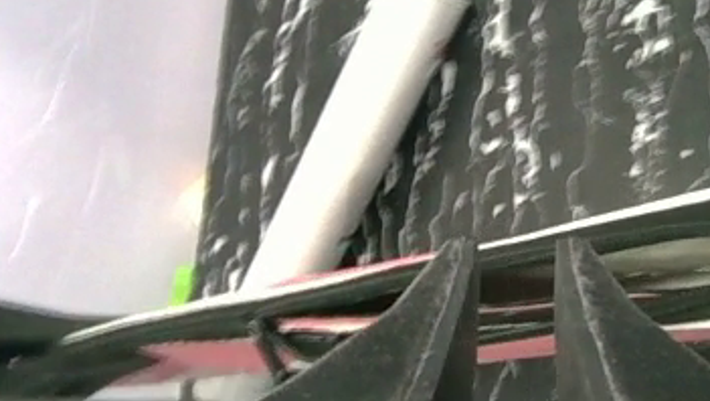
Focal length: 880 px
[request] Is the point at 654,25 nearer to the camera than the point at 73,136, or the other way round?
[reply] The point at 654,25.
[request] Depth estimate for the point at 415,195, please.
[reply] 69.3 cm.
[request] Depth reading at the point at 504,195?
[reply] 61.8 cm.
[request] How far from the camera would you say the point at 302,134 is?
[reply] 82.2 cm.
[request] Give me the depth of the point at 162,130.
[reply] 98.4 cm.
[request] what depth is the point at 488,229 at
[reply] 62.6 cm.
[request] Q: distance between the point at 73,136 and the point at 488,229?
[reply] 48.4 cm.
